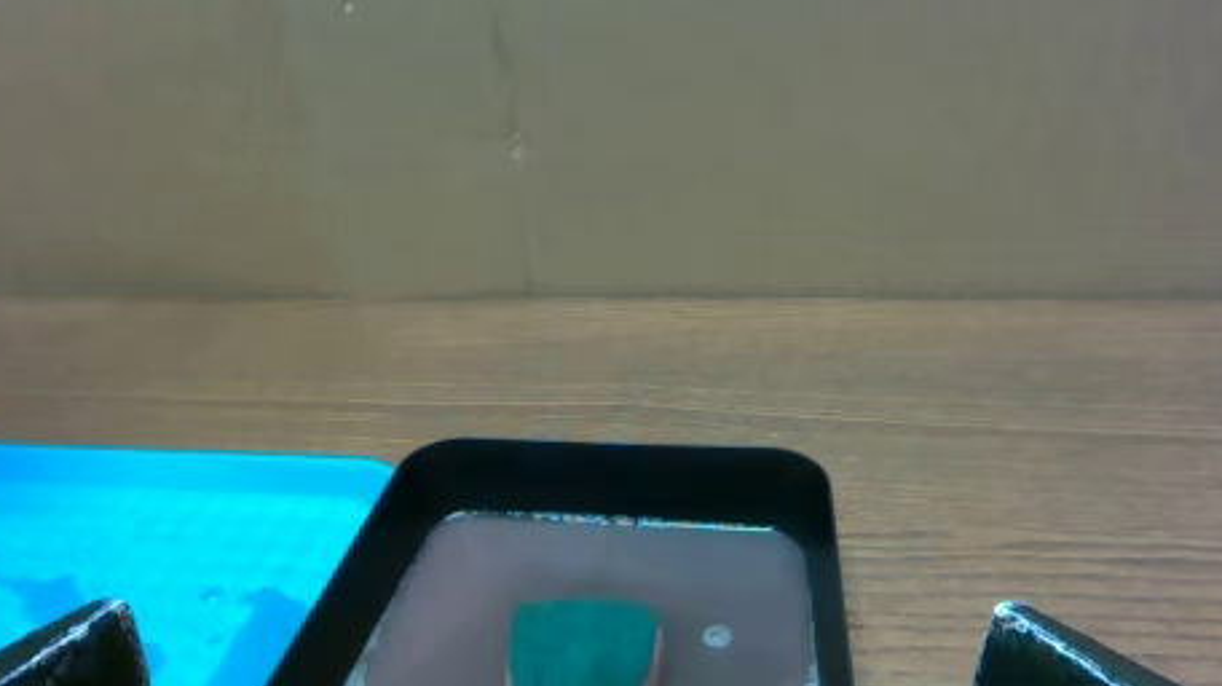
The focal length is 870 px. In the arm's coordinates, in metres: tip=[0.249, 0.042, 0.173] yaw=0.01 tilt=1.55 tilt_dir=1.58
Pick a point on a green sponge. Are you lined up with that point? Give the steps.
Green sponge: pixel (582, 641)
Going straight down, the gripper lands: below the picture
Gap right in the picture ≈ -0.005 m
Gap up in the picture ≈ 0.166 m
Picture right, in the arm's axes = (cos(yaw), sin(yaw)) = (cos(0.01), sin(0.01)) = (1.000, 0.010)
Picture up, in the arm's axes = (-sin(yaw), cos(yaw)) = (-0.010, 1.000)
Move = gap right × picture right + gap up × picture up = -0.005 × (1.000, 0.010) + 0.166 × (-0.010, 1.000) = (-0.007, 0.166) m
Goal = tip + move = (0.249, 0.042) + (-0.007, 0.166) = (0.242, 0.208) m
Length of the move = √((-0.007)² + 0.166²) = 0.166 m
Lined up (within 0.02 m)? 0.166 ≥ 0.02, so no
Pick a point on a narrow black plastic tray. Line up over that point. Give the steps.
Narrow black plastic tray: pixel (679, 483)
Going straight down, the gripper lands: below the picture
Gap right in the picture ≈ 0.040 m
Gap up in the picture ≈ 0.248 m
Picture right, in the arm's axes = (cos(yaw), sin(yaw)) = (cos(0.01), sin(0.01)) = (1.000, 0.010)
Picture up, in the arm's axes = (-sin(yaw), cos(yaw)) = (-0.010, 1.000)
Move = gap right × picture right + gap up × picture up = 0.040 × (1.000, 0.010) + 0.248 × (-0.010, 1.000) = (0.038, 0.248) m
Goal = tip + move = (0.249, 0.042) + (0.038, 0.248) = (0.287, 0.290) m
Length of the move = √(0.038² + 0.248²) = 0.251 m
Lined up to begin with (within 0.02 m)? 0.251 ≥ 0.02, so no
